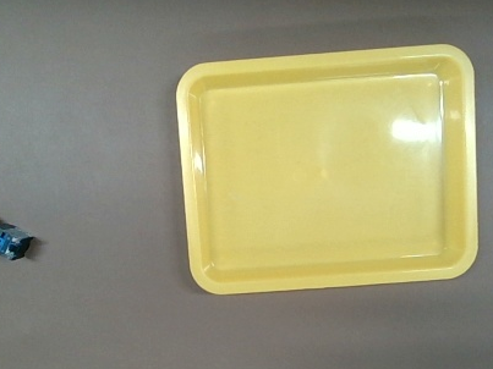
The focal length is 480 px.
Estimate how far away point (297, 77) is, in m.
0.547
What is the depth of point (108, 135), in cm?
56.9
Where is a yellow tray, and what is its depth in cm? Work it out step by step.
Pixel: (329, 163)
Opposite edges: (184, 180), (475, 159)
Size in the image = √((475 − 184)² + (180 − 159)²) = 292 px
True size ≈ 33.3 cm
Depth = focal length × true size ÷ size in the image = 480 × 33.3 ÷ 292 = 54.7 cm
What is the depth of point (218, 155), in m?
0.566
